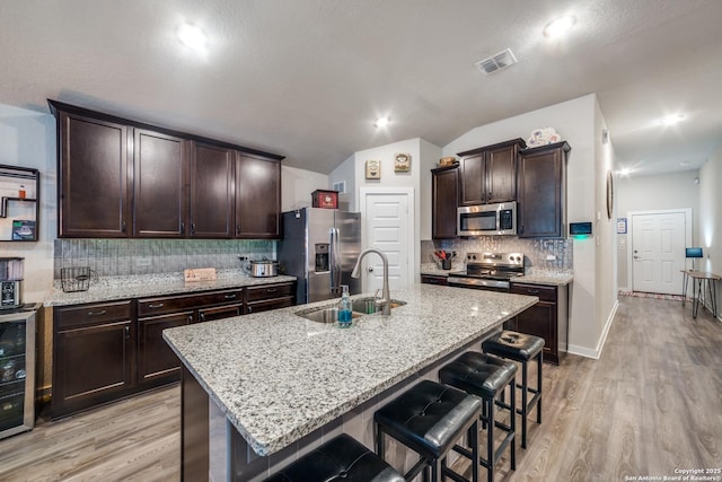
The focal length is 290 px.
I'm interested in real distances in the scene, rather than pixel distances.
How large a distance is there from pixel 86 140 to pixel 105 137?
14cm

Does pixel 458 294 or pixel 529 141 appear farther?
pixel 529 141

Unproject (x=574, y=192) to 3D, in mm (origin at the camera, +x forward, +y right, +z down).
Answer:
(3402, 2474, -561)

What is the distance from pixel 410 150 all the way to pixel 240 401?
3969 millimetres

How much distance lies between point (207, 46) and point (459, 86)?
7.73 ft

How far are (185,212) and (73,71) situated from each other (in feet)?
4.52

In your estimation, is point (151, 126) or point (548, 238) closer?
point (151, 126)

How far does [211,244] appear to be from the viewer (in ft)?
12.0

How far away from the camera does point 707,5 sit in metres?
2.07

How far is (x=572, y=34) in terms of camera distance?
2350 millimetres

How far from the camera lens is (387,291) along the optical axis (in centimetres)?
176

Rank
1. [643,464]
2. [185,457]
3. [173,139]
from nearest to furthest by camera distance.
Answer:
[185,457] < [643,464] < [173,139]

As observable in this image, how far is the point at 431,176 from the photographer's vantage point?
4.47 meters

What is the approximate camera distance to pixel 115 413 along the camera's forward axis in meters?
2.35

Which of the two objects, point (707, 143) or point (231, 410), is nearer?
point (231, 410)

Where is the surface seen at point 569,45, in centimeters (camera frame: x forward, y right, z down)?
(248, 175, -164)

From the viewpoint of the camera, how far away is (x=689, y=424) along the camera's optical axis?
2.10 meters

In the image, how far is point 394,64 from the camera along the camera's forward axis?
262cm

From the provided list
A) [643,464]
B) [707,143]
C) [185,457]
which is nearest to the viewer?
[185,457]

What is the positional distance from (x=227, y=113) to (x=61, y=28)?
1234mm

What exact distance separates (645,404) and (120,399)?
437cm

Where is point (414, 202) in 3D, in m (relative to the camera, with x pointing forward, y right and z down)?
(4.23, 0.77, -0.55)

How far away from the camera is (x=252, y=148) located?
3699 mm
